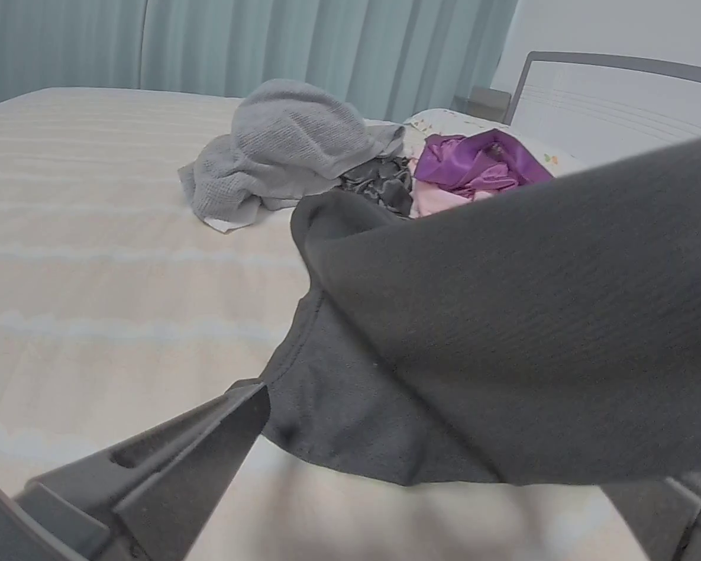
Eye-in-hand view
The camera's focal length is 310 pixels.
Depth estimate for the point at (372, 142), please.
approx. 37.7 cm

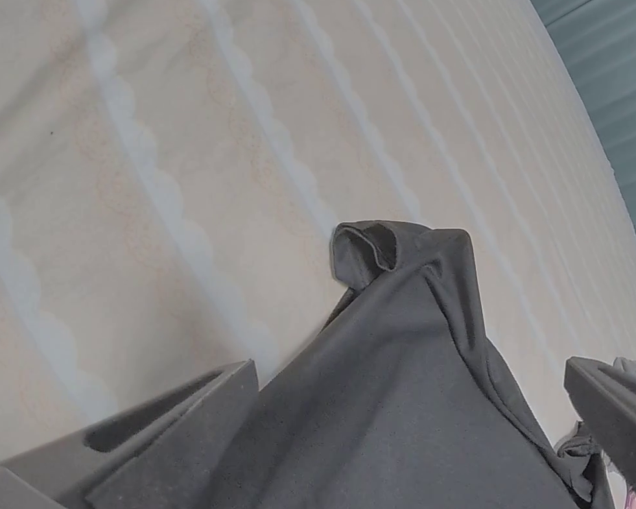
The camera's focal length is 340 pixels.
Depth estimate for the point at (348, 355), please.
approx. 18.0 cm

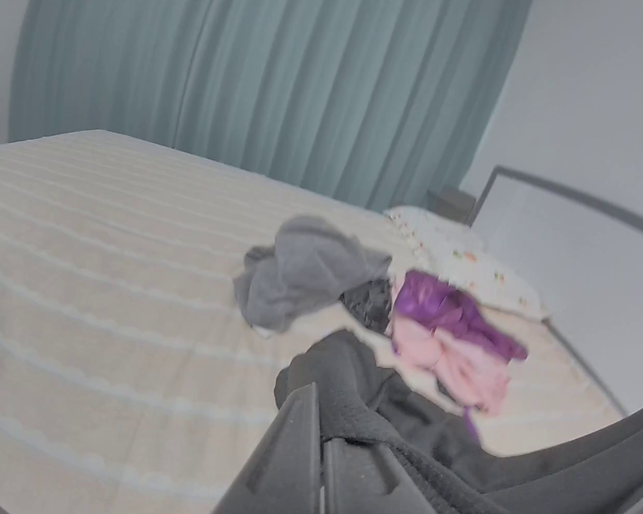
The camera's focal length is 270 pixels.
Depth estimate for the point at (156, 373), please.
approx. 24.1 cm

